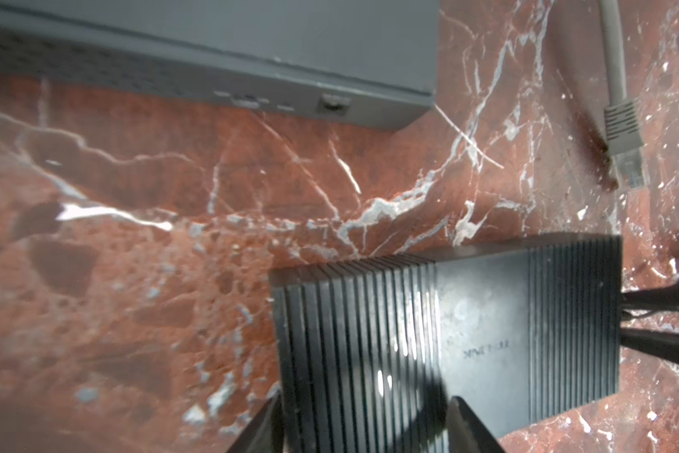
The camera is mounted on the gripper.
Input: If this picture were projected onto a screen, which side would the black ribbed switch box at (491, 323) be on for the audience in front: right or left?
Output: right
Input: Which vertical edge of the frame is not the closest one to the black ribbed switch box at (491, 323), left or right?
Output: left
